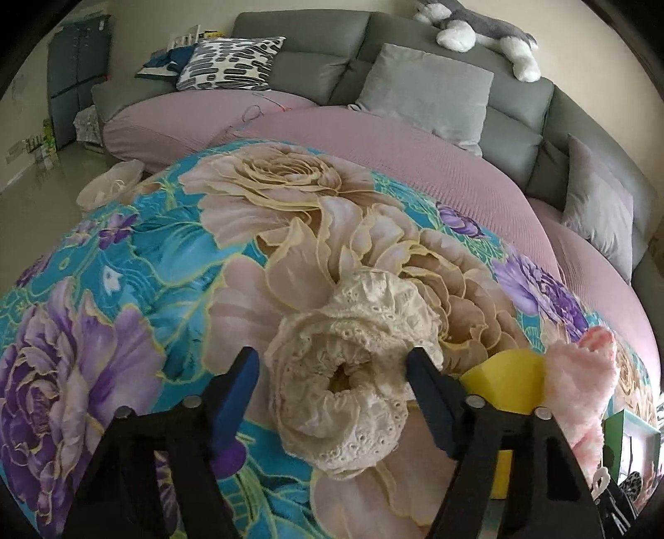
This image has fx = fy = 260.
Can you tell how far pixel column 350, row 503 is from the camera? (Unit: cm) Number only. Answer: 9.6
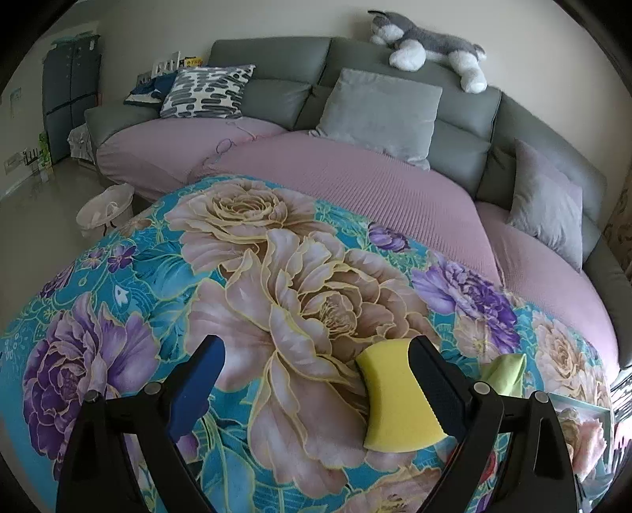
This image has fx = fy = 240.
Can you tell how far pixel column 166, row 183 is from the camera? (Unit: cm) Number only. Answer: 57.6
